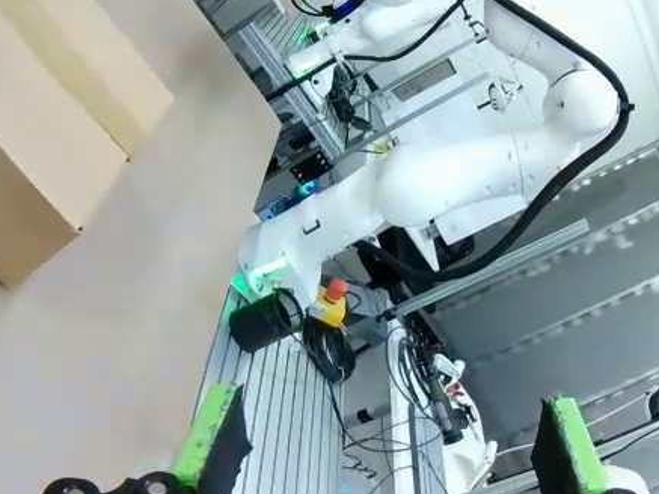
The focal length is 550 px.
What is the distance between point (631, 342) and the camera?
283.5cm

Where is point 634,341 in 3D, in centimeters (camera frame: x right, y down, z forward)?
(178.5, 54.2, 282.9)

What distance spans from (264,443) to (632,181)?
139.77 inches

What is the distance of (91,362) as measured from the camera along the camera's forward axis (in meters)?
0.443

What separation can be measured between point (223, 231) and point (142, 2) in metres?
0.421

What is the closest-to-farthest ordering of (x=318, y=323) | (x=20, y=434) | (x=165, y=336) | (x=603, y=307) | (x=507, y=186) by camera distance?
1. (x=20, y=434)
2. (x=165, y=336)
3. (x=507, y=186)
4. (x=318, y=323)
5. (x=603, y=307)

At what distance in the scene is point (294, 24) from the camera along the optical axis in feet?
7.455

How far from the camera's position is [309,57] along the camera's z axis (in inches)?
73.75

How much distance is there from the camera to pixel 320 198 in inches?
37.82

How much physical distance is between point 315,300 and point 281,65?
104.4 centimetres

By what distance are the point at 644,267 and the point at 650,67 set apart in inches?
52.97

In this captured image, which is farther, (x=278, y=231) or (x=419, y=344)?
(x=419, y=344)

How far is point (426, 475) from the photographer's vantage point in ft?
3.414

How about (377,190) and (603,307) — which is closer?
(377,190)

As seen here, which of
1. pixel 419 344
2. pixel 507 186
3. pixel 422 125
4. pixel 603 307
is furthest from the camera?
pixel 603 307

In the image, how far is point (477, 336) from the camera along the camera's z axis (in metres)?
3.393

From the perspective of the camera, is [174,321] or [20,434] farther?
[174,321]

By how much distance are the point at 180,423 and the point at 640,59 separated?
3630 millimetres

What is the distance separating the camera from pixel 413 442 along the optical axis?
3.489ft

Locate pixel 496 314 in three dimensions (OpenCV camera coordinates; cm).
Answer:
(108.7, 43.3, 341.9)

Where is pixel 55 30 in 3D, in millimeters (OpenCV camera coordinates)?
(-241, -191, 412)

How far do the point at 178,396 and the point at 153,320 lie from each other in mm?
83

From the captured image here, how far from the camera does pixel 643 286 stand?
2996mm
